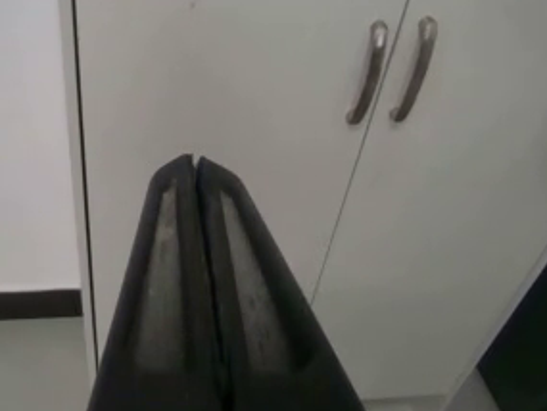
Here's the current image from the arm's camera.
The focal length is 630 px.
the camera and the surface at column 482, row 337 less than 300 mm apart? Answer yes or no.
no

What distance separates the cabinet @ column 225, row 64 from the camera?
42.7 cm from the camera.

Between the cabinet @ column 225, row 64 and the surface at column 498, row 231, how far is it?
They're about 33.6 cm apart.

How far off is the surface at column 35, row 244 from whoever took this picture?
Maybe 83.2 cm.

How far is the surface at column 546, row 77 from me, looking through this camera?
51.6 cm from the camera.

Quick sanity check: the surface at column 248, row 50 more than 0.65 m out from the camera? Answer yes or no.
no

